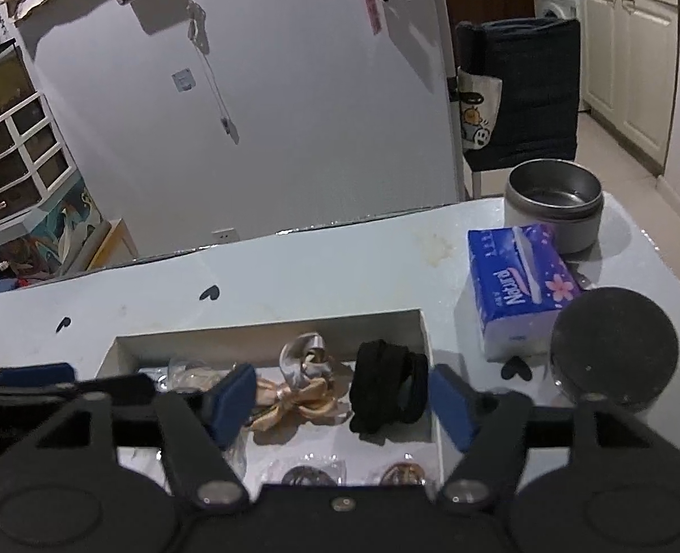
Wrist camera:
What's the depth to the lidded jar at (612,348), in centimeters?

Relative to the camera, the lidded jar at (612,348) sits at a depth of 23.9 centimeters.

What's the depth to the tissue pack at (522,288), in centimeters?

Relative to the camera, the tissue pack at (522,288) sits at a depth of 32.0 centimeters.

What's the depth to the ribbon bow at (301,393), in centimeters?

Relative to the camera, the ribbon bow at (301,393) sits at a depth of 33.7 centimeters.

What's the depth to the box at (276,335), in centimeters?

Relative to the camera, the box at (276,335) sits at a depth of 38.1 centimeters.

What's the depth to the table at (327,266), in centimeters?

Relative to the camera, the table at (327,266) sits at a depth of 49.6 centimeters.

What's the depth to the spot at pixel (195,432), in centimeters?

Relative to the camera, the spot at pixel (195,432) sits at a depth of 7.3 centimeters.

